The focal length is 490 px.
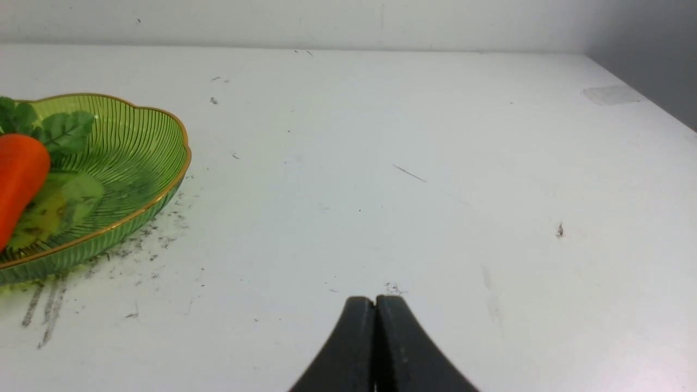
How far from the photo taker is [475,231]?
0.390m

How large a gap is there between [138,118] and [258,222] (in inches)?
6.59

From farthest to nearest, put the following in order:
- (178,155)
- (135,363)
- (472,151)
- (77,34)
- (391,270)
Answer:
(77,34) > (472,151) > (178,155) > (391,270) > (135,363)

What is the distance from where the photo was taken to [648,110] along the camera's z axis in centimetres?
60.8

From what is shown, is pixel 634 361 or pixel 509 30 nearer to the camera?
pixel 634 361

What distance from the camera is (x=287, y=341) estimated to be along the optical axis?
0.291 meters

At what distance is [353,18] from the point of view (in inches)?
28.51

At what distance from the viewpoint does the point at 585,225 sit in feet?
1.325

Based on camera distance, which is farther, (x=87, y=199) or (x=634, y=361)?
(x=87, y=199)

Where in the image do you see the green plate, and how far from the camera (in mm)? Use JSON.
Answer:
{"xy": [136, 158], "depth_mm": 437}

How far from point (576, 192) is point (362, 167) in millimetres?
194

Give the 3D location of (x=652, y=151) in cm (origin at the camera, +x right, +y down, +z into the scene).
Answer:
(30.6, -5.6, 51.7)

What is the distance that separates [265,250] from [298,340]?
0.086 m

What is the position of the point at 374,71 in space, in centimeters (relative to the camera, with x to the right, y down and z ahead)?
(2.2, -18.4, 67.9)

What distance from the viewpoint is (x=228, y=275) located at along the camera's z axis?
1.096 feet

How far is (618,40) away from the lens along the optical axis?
78.3cm

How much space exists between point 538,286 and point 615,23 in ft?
1.988

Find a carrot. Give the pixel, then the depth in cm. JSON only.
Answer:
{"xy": [19, 173], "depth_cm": 36.6}

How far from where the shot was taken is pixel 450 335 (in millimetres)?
302
